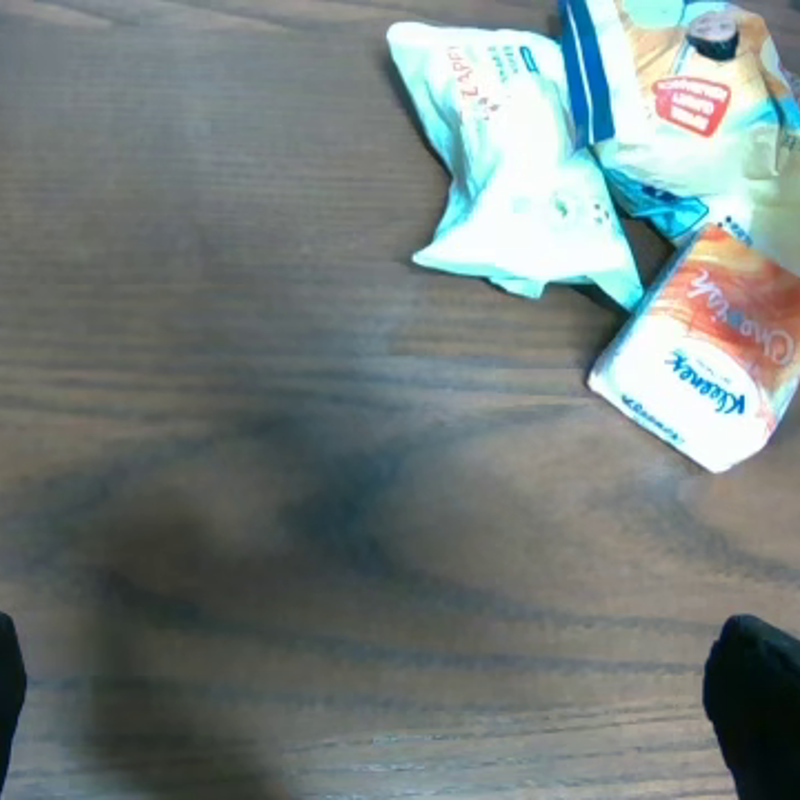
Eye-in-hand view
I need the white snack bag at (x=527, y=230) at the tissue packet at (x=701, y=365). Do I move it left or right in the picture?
right

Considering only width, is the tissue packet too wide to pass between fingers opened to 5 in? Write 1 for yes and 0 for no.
0

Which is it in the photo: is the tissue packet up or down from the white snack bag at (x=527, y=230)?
down

